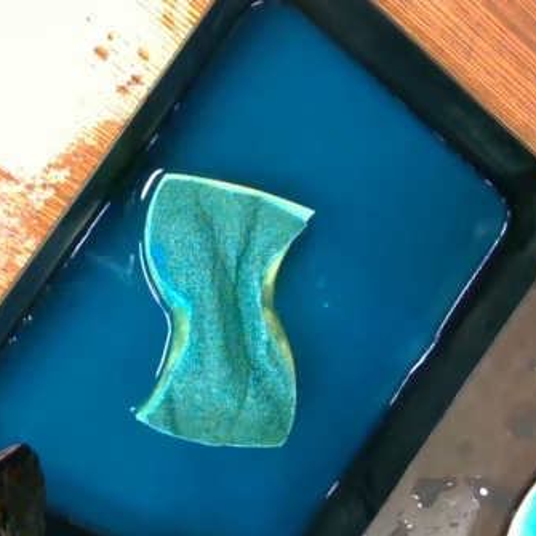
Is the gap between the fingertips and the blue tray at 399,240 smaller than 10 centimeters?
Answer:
no
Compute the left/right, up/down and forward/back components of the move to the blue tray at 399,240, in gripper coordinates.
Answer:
right by 4.9 centimeters, down by 2.2 centimeters, forward by 17.7 centimeters
